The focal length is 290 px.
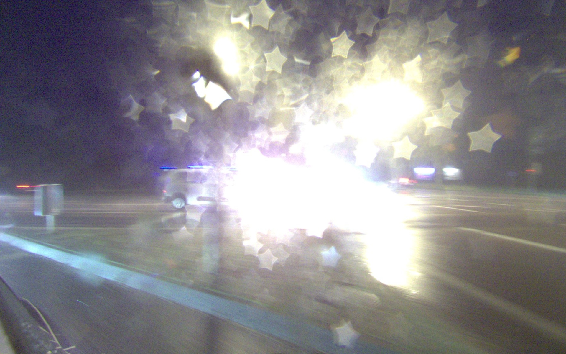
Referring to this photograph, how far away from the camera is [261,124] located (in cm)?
628

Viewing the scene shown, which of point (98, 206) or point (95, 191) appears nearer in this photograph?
point (98, 206)

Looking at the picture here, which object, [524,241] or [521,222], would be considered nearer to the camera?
[524,241]

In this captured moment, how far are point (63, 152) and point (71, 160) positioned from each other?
1.69 m

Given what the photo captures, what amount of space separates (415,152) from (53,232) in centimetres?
4351

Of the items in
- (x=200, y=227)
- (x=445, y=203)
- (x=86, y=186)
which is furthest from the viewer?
(x=86, y=186)

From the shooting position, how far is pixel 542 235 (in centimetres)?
691

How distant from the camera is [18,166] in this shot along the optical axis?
50.7 metres

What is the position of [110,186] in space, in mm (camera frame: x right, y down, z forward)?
(-22218, 1383, 38940)

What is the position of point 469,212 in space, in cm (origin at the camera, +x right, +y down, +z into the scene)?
(745, 138, 1147)

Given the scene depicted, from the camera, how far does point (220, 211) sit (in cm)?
1286

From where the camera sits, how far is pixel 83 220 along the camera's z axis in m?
10.8

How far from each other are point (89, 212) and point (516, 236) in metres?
15.4

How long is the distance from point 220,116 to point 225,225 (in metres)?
9.29

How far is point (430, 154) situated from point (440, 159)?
2.12 metres

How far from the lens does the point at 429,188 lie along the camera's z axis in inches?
1562

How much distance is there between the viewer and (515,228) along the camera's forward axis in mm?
7876

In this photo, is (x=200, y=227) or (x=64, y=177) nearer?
(x=200, y=227)

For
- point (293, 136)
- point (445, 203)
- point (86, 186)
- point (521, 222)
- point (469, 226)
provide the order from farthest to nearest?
point (86, 186) > point (445, 203) > point (521, 222) > point (469, 226) > point (293, 136)

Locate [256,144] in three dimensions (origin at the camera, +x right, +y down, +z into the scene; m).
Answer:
(-2.52, -3.47, 33.29)

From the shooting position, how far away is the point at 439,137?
1505 inches

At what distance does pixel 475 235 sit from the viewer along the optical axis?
7.07 m

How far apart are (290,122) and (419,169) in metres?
74.7
